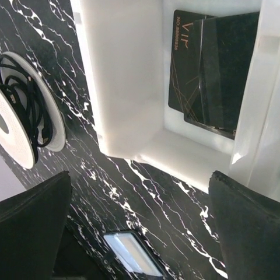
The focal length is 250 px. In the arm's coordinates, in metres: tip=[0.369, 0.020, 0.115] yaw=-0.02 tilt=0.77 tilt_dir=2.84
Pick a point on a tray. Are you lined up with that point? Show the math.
Tray: at (128, 87)
Going straight down, the gripper lands at: (219, 111)
Offset right in the image ≈ -0.060 m
Offset up in the image ≈ 0.016 m
Image right, in the arm's axes = (cos(yaw), sin(yaw)) = (cos(-0.02), sin(-0.02)) = (1.000, -0.020)
Image up, in the arm's axes = (-sin(yaw), cos(yaw)) = (0.020, 1.000)
Move = offset right × image right + offset up × image up = -0.060 × (1.000, -0.020) + 0.016 × (0.020, 1.000) = (-0.060, 0.017) m
Target = tip + move = (0.369, 0.020) + (-0.060, 0.017) = (0.309, 0.037) m
Length of the move = √((-0.060)² + 0.017²) = 0.062 m
Lined up (within 0.02 m)? 0.062 ≥ 0.02, so no
